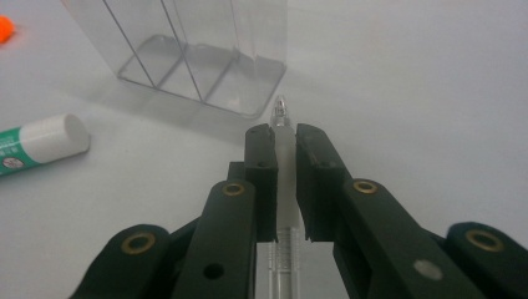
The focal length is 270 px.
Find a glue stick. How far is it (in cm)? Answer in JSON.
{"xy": [51, 138], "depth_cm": 15.9}
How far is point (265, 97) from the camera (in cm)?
18.2
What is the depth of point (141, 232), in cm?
6.0
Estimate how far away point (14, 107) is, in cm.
20.5
